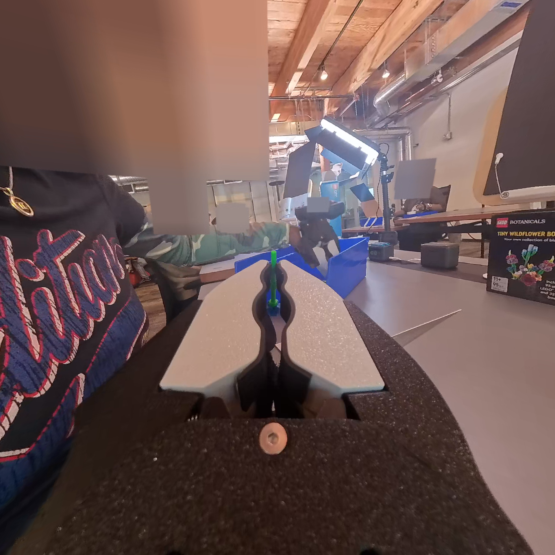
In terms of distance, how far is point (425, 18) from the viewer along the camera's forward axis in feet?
9.44

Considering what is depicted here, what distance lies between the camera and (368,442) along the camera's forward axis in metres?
0.05

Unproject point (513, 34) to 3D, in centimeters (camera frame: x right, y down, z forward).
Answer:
(335.2, -345.9, 331.1)

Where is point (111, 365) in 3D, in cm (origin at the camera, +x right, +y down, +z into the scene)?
(-15.7, 8.3, 21.9)

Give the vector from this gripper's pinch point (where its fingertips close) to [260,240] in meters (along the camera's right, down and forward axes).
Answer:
(-0.039, -0.083, 0.422)

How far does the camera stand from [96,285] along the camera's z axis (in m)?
0.23

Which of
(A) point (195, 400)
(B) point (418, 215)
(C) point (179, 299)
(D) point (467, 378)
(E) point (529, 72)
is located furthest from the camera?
(B) point (418, 215)

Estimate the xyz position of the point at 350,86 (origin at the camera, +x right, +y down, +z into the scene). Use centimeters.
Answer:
(130.3, -341.6, 417.2)

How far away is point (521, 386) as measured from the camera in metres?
0.21

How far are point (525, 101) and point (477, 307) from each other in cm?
40.2

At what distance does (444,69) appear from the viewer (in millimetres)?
3573

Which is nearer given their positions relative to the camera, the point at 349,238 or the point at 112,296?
the point at 112,296

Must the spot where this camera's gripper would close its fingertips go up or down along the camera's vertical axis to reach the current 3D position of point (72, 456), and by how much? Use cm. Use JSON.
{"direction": "down", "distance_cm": 4.7}

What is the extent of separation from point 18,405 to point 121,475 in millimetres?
166

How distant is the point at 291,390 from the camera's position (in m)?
0.08

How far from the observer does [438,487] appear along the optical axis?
4.4 cm

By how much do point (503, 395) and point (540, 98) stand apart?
53.7 cm

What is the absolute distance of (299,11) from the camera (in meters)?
2.91

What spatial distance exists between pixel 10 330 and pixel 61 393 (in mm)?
54

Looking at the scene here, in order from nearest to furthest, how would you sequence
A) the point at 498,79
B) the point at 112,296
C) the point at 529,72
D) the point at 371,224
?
1. the point at 112,296
2. the point at 529,72
3. the point at 371,224
4. the point at 498,79

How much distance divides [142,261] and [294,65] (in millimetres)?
4157

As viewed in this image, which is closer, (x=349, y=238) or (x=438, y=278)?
(x=438, y=278)

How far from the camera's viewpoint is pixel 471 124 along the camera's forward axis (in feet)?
13.31

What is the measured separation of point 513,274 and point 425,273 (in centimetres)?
19.6

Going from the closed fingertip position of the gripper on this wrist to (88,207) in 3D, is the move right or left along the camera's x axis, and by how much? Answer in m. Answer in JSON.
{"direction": "left", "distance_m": 0.219}

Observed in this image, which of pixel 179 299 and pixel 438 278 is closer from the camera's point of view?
pixel 438 278

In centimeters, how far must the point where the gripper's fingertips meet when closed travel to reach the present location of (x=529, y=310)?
40.8
